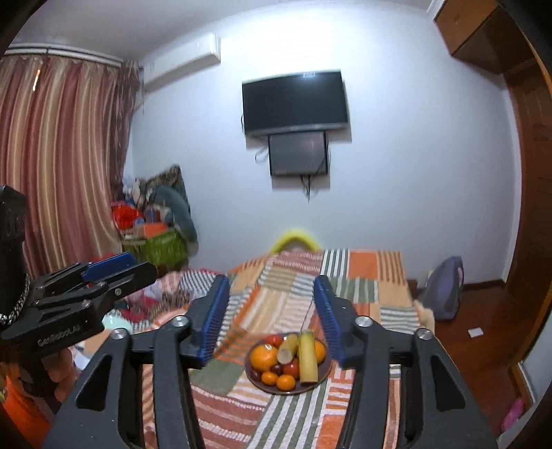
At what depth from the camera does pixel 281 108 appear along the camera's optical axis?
1300 millimetres

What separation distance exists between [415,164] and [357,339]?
1.58 metres

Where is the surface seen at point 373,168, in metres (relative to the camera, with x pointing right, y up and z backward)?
(0.706, 0.416, -1.299)

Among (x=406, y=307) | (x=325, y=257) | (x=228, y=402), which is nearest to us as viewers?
(x=228, y=402)

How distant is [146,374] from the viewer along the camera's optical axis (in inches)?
14.06

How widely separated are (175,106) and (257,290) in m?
1.80

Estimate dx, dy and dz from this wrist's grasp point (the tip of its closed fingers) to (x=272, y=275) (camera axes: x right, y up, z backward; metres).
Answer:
(0.006, -0.127, -0.618)

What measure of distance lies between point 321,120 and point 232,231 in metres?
1.09

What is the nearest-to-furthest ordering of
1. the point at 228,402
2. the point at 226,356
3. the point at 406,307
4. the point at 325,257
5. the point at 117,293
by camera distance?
the point at 117,293 < the point at 228,402 < the point at 226,356 < the point at 406,307 < the point at 325,257

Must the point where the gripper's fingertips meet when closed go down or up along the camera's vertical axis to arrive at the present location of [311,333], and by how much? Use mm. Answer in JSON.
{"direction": "down", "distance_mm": 177}

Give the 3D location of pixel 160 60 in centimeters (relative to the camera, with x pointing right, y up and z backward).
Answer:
(-104.7, 161.9, -136.3)

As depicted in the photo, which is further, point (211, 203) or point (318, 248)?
point (211, 203)

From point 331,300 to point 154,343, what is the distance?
0.253 feet

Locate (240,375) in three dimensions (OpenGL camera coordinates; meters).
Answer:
(-0.064, -0.322, -0.387)

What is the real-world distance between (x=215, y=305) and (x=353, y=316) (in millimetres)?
59

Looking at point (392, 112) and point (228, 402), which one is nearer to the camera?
point (228, 402)

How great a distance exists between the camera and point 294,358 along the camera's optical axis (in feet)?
1.25

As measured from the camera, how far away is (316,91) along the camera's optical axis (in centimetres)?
120.6

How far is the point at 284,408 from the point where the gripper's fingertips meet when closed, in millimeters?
337

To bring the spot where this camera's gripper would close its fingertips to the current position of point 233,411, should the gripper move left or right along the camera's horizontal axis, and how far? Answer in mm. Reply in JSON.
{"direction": "left", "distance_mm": 68}

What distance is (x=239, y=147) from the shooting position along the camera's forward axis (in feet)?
5.01

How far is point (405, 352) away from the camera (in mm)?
56

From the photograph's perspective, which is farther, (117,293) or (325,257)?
(325,257)

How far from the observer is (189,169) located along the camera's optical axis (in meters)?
1.69

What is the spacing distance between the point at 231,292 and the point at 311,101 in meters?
1.26

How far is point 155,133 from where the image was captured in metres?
1.71

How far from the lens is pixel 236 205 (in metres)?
1.65
